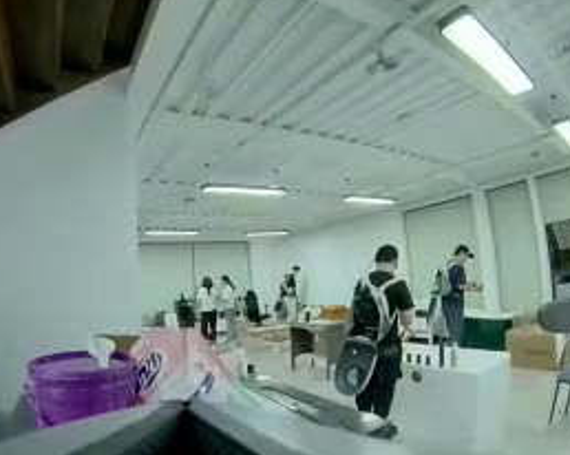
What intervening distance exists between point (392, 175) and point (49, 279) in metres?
4.44

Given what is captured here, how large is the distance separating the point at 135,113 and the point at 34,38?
1.02 metres

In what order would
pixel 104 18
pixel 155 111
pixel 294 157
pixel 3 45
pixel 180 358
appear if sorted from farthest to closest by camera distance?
pixel 294 157 > pixel 155 111 > pixel 104 18 > pixel 3 45 > pixel 180 358

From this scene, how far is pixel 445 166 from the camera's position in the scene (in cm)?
462.2

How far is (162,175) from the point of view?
3837 millimetres

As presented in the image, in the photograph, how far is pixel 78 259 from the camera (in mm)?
1472

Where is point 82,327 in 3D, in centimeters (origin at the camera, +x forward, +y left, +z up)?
(143.6, 100.7, -52.8)

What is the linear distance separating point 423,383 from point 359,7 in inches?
103.04

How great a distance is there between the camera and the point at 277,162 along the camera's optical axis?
389.1 centimetres

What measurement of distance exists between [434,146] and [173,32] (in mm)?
3350

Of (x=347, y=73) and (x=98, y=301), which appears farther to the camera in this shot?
(x=347, y=73)

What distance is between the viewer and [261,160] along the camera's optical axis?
3780 millimetres

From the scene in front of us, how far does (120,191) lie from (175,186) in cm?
250.1

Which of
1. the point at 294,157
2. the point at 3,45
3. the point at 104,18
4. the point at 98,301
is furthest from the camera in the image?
the point at 294,157

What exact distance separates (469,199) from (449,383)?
12.500 feet

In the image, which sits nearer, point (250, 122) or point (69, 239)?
point (69, 239)

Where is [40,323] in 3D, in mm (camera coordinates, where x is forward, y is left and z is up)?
(1283, 1160, -482)

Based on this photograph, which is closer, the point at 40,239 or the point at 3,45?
the point at 3,45

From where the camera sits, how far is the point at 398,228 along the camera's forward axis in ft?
18.13

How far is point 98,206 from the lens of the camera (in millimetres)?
1586

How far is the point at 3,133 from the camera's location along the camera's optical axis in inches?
49.36

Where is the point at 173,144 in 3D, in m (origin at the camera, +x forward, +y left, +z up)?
(3.086, 1.058, 0.830)

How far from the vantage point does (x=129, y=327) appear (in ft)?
5.33
